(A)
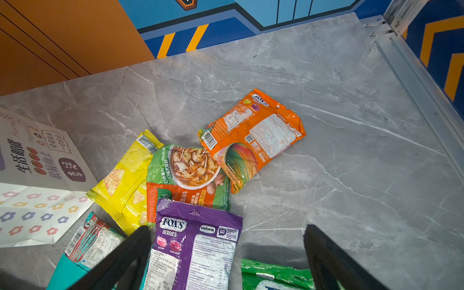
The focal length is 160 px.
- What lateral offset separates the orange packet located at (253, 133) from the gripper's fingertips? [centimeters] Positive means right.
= 4.7
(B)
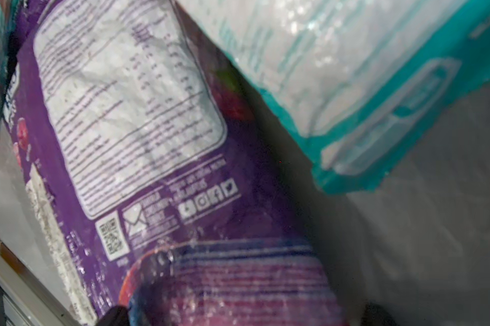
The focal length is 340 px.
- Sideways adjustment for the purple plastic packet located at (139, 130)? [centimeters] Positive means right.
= -2.6
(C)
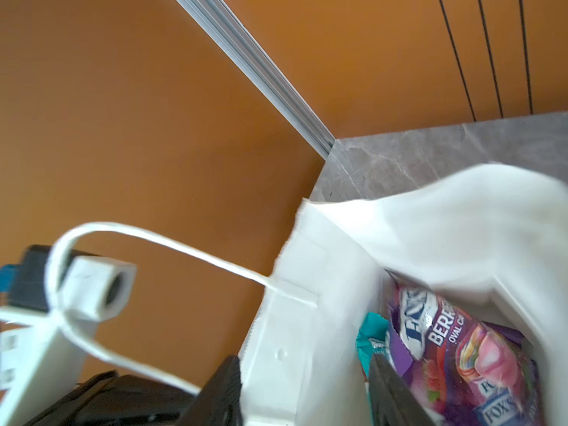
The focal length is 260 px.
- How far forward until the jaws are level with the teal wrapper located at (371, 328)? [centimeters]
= 10.4
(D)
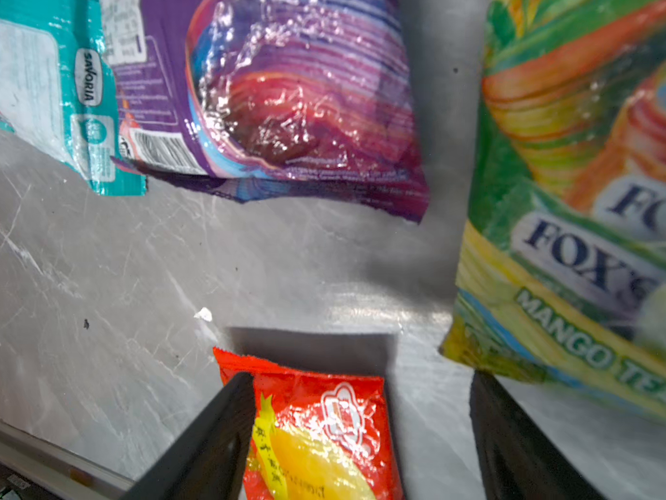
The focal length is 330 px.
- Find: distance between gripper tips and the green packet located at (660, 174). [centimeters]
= 8.5
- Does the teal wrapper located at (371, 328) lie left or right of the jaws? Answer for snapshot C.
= right
